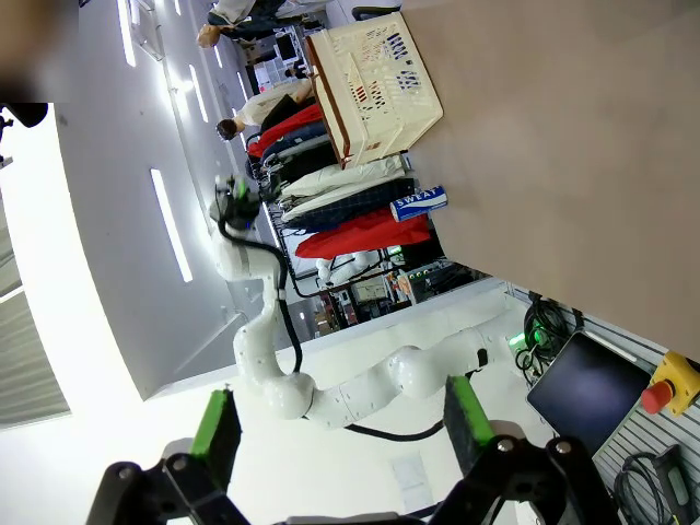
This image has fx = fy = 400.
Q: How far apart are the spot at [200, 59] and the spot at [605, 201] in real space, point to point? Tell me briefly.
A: Straight line: 715 centimeters.
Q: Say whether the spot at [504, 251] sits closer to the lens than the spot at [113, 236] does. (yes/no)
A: Yes
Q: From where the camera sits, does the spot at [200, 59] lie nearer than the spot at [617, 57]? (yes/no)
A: No
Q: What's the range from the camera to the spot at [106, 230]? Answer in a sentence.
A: It's 229 centimeters away.
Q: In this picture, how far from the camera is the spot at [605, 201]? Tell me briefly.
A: Somewhere near 35 centimeters.
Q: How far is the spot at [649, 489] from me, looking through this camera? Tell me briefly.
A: Around 51 centimeters.
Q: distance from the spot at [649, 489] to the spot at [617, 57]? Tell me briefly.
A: Best guess: 75 centimeters.
